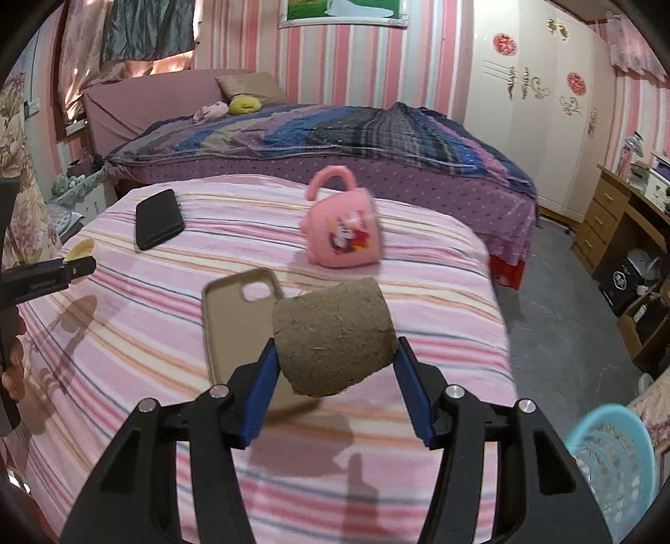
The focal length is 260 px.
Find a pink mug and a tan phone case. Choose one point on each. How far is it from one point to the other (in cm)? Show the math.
Pink mug: pixel (343, 231), depth ≈ 22.9 cm
Tan phone case: pixel (238, 325), depth ≈ 20.4 cm
Gap across the image ≈ 12.1 cm
Depth gap = 22.9 - 20.4 = 2.5 cm
Straight-line distance = √(gap across the image² + depth gap²) = √(12.1² + 2.5²) = 12.4 cm
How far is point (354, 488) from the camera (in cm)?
11.3
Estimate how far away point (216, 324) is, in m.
0.20
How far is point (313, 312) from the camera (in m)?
0.11
